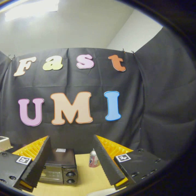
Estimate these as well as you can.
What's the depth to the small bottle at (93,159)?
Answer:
39.4 cm
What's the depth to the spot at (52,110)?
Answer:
64.4 cm
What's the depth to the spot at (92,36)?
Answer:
164.1 cm
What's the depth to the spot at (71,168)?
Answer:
19.6 cm
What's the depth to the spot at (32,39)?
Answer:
116.7 cm
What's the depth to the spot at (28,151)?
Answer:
6.1 cm
